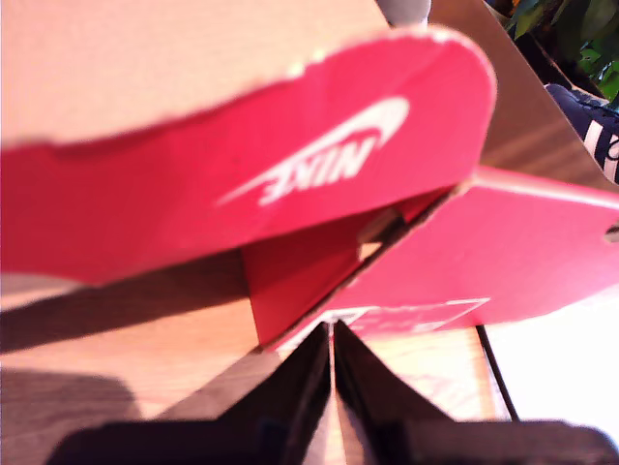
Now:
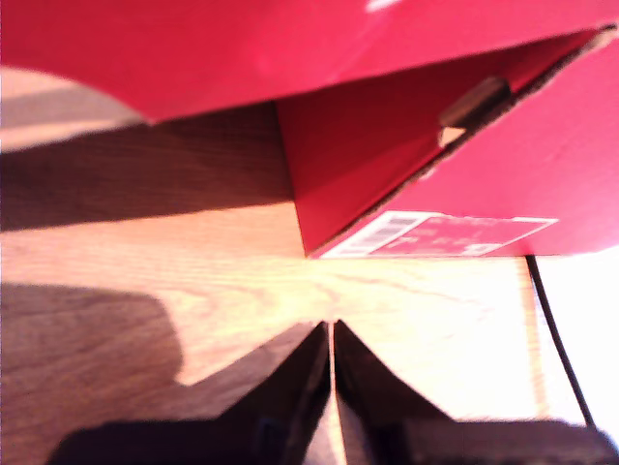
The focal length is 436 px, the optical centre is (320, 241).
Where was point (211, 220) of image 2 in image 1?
[169, 326]
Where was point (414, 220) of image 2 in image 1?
[353, 314]
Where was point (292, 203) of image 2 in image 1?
[248, 300]
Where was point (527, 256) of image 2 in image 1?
[477, 326]
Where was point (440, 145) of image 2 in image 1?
[360, 259]
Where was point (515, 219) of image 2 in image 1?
[448, 303]
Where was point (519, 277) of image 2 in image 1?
[470, 348]
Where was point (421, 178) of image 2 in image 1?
[348, 286]
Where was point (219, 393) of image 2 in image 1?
out of view
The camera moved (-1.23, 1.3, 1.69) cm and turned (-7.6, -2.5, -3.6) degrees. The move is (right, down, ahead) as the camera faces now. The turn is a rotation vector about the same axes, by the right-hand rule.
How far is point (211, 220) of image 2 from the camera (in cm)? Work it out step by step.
In image 1: (169, 326)
Lens distortion: small
Corrected for the turn = (169, 326) rotated by (7.6, 2.5, 3.6) degrees = (189, 258)
Disparity in y = 258 - 220 = 38 px
Pixels from centre = 258 - 241 = 17 px
Depth = (focal length * move down - pixels from centre * move ahead) / disparity = (436 * 1.3 - 17 * 1.69) / 38 = (566.8 - 28.73) / 38 = 538.07 / 38 = 14.2 cm
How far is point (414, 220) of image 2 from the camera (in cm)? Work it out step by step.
In image 1: (353, 314)
Lens distortion: small
Corrected for the turn = (353, 314) rotated by (7.6, 2.5, 3.6) degrees = (369, 258)
Disparity in x = 369 - 414 = -45 px
Pixels from centre = 369 - 320 = 49 px
Depth = (focal length * move right - pixels from centre * move ahead) / disparity = (436 * (-1.23) - 49 * 1.69) / (-45) = (-536.28 - 82.81) / (-45) = -619.09 / (-45) = 13.8 cm
